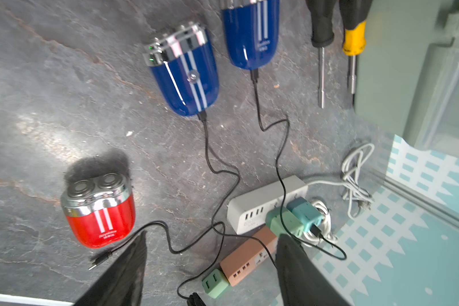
Query: Tell me whether the white power strip at pixel [249, 207] is left or right of the end effector.
Result: Right
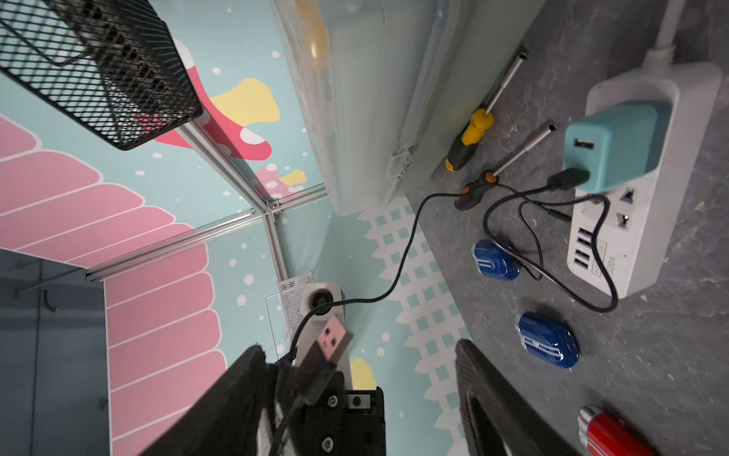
Query: Tell me whether the white power strip at pixel [634, 236] is left or right of the end effector.
Result: Right
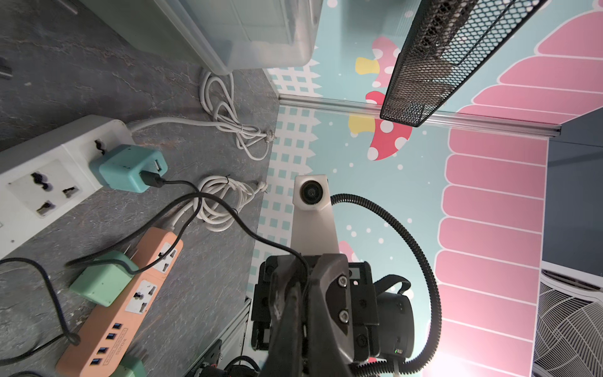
Query: Tell me whether the teal charger at pixel [116, 169] is left or right of the end effector.
Result: Left
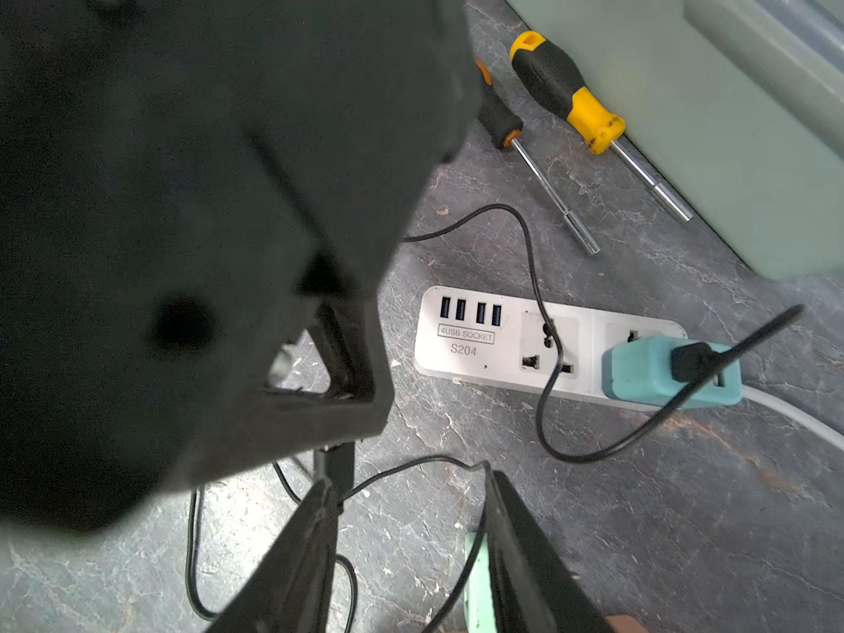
Query: Tell me whether the teal adapter at pixel [649, 368] is left or right of the end effector.
Result: Right
